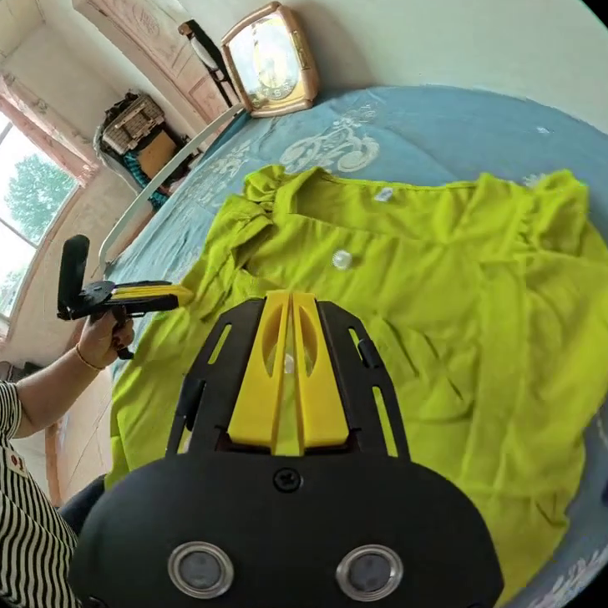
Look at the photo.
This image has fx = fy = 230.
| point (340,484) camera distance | 45 mm |
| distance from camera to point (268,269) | 368 mm |
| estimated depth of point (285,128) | 666 mm |
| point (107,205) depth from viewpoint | 2269 mm |
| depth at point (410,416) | 202 mm |
